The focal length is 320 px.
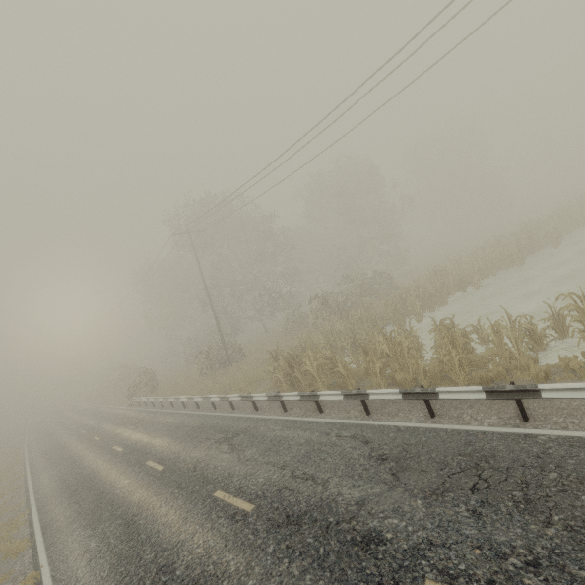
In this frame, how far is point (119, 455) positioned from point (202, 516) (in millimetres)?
9777

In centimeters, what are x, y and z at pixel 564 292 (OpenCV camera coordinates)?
(1279, 0, 1491)

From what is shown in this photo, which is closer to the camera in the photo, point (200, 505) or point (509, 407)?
point (509, 407)

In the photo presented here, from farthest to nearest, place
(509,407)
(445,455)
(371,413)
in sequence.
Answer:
(371,413) > (509,407) > (445,455)

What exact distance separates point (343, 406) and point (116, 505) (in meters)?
7.98

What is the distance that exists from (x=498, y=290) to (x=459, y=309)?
2.94 meters

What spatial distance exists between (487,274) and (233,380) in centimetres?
1785

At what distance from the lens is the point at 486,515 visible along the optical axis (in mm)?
4700

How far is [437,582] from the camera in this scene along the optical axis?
13.3ft

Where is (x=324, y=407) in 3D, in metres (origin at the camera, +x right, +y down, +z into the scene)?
(1.16, 4.20, 11.43)

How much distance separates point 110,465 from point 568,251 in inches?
1127

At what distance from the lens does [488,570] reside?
3.97 m

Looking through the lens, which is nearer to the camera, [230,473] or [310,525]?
[310,525]

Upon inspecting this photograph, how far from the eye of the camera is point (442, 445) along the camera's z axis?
6645 mm

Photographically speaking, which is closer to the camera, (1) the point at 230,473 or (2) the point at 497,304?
(1) the point at 230,473

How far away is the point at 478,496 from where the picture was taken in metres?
5.07

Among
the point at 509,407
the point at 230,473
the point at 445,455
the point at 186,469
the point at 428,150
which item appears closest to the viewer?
the point at 445,455

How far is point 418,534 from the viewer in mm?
4837
